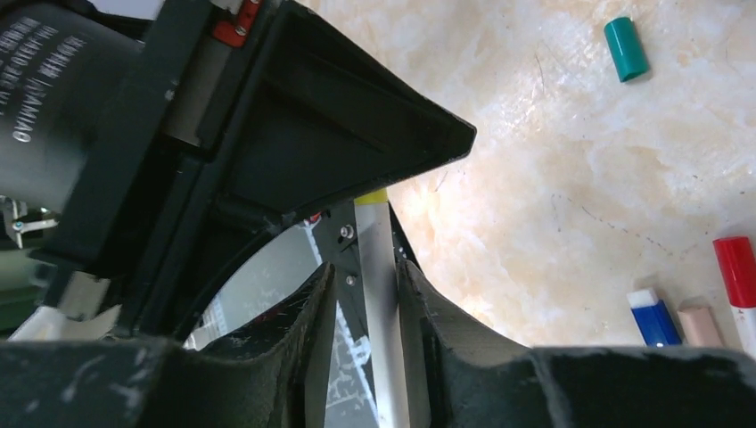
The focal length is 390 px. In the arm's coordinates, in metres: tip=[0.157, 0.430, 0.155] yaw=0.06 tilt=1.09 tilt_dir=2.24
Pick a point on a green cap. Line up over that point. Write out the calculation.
Green cap: at (631, 62)
Spot straight below the gripper: (367, 269)
Offset right in the picture ≈ 0.053 m
Offset up in the picture ≈ 0.096 m
Picture right, in the arm's axes = (cos(yaw), sin(yaw)) = (cos(0.06), sin(0.06)) = (0.998, 0.060)
Picture up, in the arm's axes = (-sin(yaw), cos(yaw)) = (-0.060, 0.998)
Move = offset right × picture right + offset up × picture up = 0.053 × (0.998, 0.060) + 0.096 × (-0.060, 0.998) = (0.047, 0.099) m
New position = tip + move = (0.157, 0.430) + (0.047, 0.099) = (0.204, 0.529) m
Distance to move = √(0.047² + 0.099²) = 0.110 m
Already lined up (within 0.02 m)? 0.110 ≥ 0.02, so no
